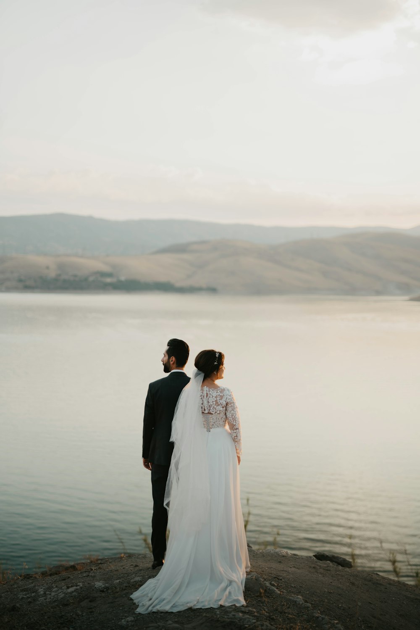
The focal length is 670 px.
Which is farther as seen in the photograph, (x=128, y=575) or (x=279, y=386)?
(x=279, y=386)

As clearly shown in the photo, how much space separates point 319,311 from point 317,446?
6332cm

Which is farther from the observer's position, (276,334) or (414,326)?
(414,326)

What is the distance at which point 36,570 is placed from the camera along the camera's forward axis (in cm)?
688

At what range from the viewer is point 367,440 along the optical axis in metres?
14.1

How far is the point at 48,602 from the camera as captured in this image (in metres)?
4.75

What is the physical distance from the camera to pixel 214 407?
4.77 meters

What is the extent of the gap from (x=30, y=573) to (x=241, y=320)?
49.8 metres

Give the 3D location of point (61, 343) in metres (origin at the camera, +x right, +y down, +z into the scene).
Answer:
(-7.79, 1.47, 35.00)

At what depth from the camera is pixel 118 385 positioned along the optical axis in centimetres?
2130

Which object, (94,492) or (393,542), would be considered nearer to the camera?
(393,542)

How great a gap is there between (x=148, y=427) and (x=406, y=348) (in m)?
32.0

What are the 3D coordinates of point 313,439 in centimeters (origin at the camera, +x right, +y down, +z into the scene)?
(215, 260, 1393)

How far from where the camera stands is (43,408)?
17000mm

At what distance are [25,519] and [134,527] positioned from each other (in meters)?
1.41

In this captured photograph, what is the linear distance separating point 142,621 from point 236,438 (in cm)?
136

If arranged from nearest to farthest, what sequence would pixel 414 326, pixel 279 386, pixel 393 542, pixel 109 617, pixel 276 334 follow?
pixel 109 617, pixel 393 542, pixel 279 386, pixel 276 334, pixel 414 326

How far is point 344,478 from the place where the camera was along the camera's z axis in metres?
11.0

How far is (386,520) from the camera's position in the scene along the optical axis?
8.97m

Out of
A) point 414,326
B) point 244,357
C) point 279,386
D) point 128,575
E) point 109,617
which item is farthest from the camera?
point 414,326

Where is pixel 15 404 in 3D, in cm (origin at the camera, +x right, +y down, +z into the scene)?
(-510, 234, 1755)

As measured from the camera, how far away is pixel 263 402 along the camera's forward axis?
18.4 meters

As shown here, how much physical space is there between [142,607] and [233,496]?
3.11ft
